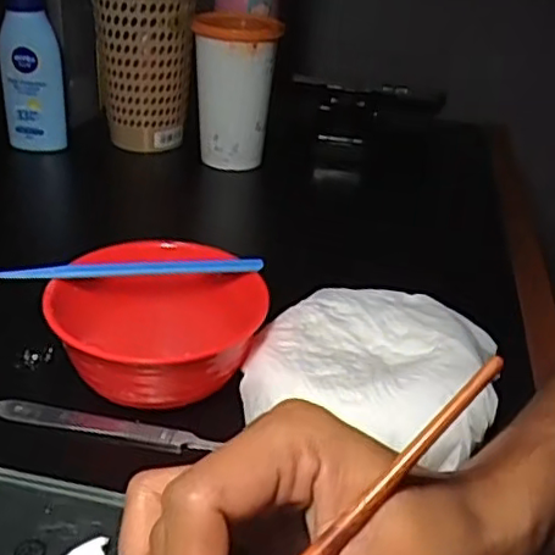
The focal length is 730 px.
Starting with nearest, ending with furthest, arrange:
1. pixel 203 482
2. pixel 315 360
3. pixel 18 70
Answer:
pixel 203 482
pixel 315 360
pixel 18 70

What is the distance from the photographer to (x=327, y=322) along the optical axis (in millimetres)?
391

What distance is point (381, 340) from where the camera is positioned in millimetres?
381

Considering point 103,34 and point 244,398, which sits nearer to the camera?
point 244,398

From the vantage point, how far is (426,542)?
0.712 feet

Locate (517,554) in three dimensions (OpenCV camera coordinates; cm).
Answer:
(8.0, 9.2, 24.6)

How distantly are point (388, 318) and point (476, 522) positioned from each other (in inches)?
6.29

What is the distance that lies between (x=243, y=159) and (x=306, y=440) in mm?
448

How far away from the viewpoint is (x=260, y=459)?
0.223m

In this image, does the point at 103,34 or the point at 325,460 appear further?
the point at 103,34

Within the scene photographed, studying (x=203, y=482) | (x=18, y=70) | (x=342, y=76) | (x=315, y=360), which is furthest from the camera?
(x=342, y=76)

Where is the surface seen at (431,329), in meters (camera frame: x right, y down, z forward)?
(0.079, 0.027, 0.375)

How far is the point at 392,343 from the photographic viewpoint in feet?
1.243

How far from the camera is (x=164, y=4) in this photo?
601 mm

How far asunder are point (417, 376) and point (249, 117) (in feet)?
1.149

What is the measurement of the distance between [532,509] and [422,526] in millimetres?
57

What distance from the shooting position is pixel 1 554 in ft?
0.947

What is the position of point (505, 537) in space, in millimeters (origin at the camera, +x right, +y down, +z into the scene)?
(75, 86, 243)

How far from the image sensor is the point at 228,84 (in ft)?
1.998

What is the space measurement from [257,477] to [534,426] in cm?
12.1

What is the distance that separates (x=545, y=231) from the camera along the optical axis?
108.2 cm

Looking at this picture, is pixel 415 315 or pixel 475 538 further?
pixel 415 315

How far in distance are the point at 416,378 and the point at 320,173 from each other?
1.157 feet
